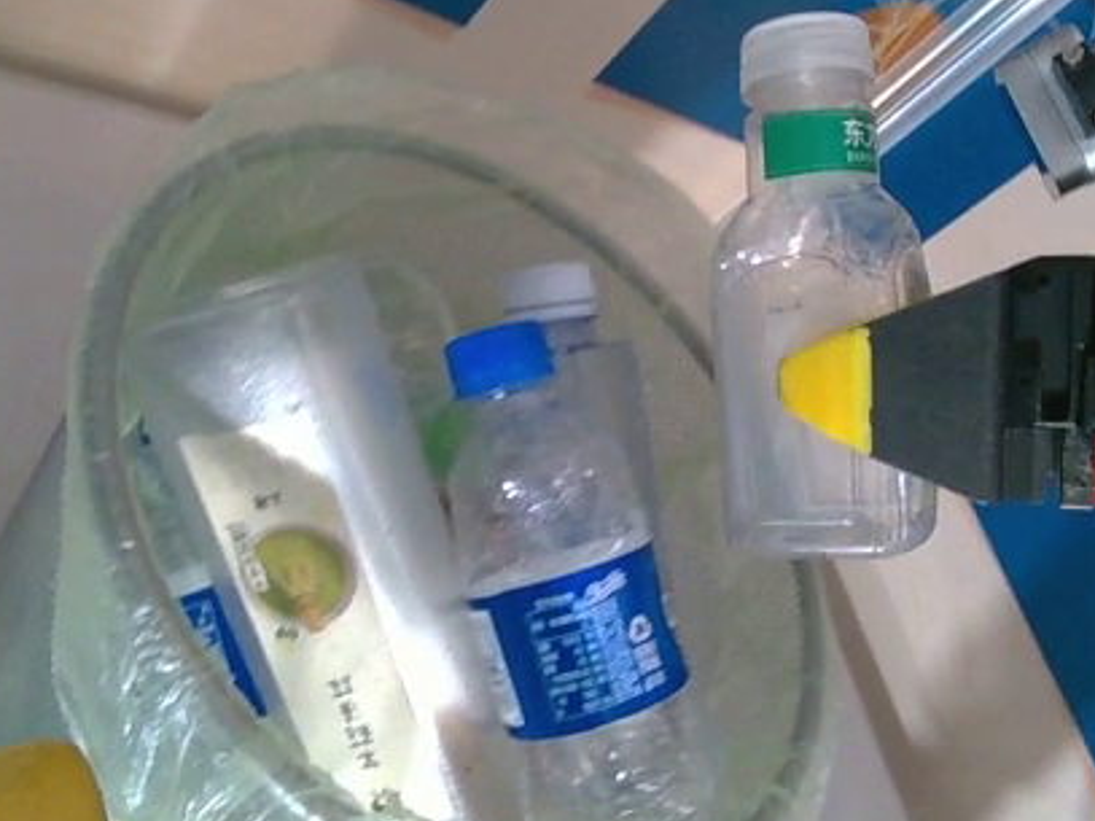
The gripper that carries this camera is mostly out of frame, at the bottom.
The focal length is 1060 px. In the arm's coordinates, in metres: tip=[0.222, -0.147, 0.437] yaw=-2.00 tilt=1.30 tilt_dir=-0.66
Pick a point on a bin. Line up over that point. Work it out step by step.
Bin: at (157, 294)
Going straight down, the gripper lands: below the image
Gap right in the image ≈ -0.038 m
Gap up in the image ≈ 0.170 m
Image right, in the arm's axes = (cos(yaw), sin(yaw)) = (cos(-2.00), sin(-2.00)) = (-0.416, -0.909)
Image up, in the arm's axes = (-sin(yaw), cos(yaw)) = (0.909, -0.416)
Move = gap right × image right + gap up × image up = -0.038 × (-0.416, -0.909) + 0.170 × (0.909, -0.416) = (0.170, -0.036) m
New position = tip + move = (0.222, -0.147) + (0.170, -0.036) = (0.392, -0.183) m
Length of the move = √(0.170² + (-0.036)²) = 0.174 m
Lined up already (within 0.02 m)? 0.174 ≥ 0.02, so no
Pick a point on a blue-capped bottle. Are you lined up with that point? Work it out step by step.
Blue-capped bottle: at (571, 628)
Going straight down, the gripper lands: below the image
Gap right in the image ≈ 0.088 m
Gap up in the image ≈ 0.113 m
Image right, in the arm's axes = (cos(yaw), sin(yaw)) = (cos(-2.00), sin(-2.00)) = (-0.416, -0.909)
Image up, in the arm's axes = (-sin(yaw), cos(yaw)) = (0.909, -0.416)
Move = gap right × image right + gap up × image up = 0.088 × (-0.416, -0.909) + 0.113 × (0.909, -0.416) = (0.066, -0.127) m
New position = tip + move = (0.222, -0.147) + (0.066, -0.127) = (0.288, -0.274) m
Length of the move = √(0.066² + (-0.127)²) = 0.143 m
Lined up (within 0.02 m)? 0.143 ≥ 0.02, so no
